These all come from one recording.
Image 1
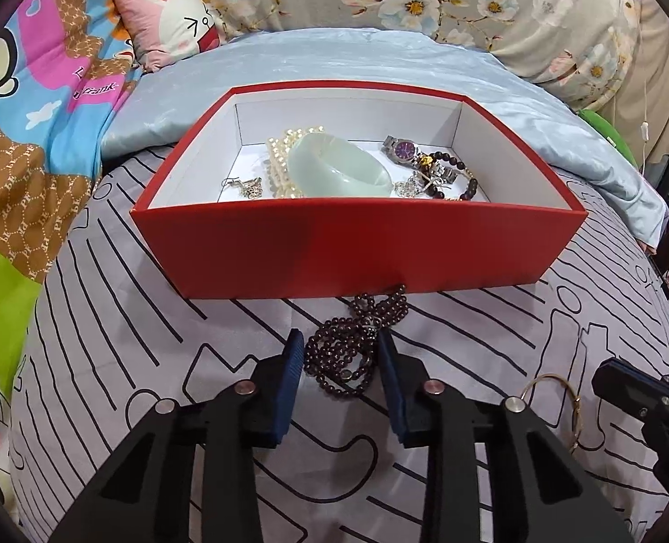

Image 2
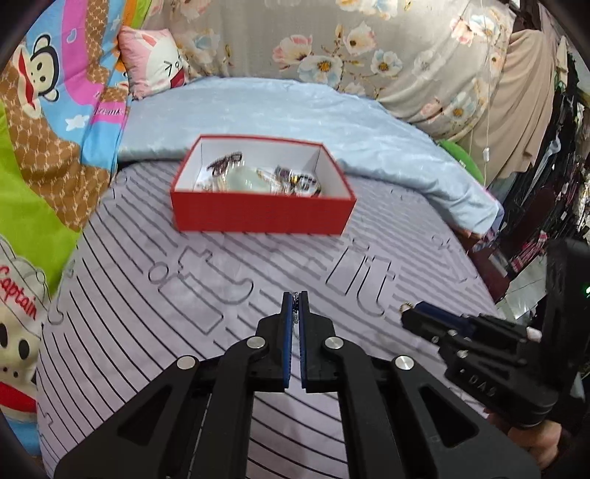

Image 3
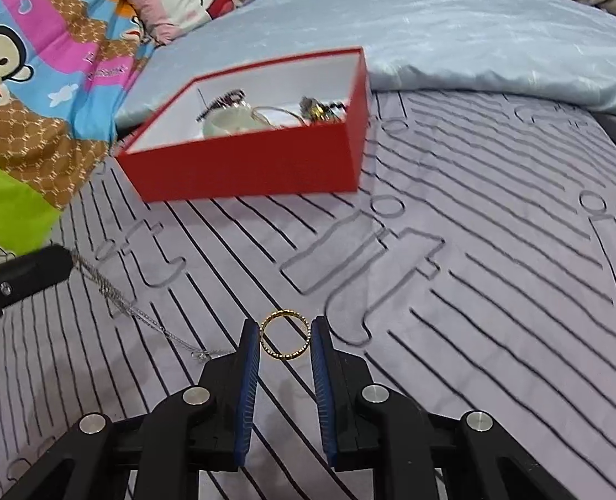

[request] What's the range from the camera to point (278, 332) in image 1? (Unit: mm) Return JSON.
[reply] {"estimate_mm": 131}
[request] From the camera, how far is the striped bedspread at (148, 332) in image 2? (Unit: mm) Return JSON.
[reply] {"estimate_mm": 173}
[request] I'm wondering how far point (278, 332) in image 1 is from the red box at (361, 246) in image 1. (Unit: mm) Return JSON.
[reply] {"estimate_mm": 59}
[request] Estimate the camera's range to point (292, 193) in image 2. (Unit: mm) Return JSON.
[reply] {"estimate_mm": 367}
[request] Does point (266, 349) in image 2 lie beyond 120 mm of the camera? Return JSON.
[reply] {"estimate": false}
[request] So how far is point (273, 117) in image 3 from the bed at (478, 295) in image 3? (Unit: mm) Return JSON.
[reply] {"estimate_mm": 309}
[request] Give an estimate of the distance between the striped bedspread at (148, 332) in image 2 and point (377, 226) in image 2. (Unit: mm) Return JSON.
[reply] {"estimate_mm": 350}
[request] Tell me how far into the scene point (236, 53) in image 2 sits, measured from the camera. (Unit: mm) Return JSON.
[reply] {"estimate_mm": 783}
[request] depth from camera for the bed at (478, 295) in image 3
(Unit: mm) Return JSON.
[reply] {"estimate_mm": 188}
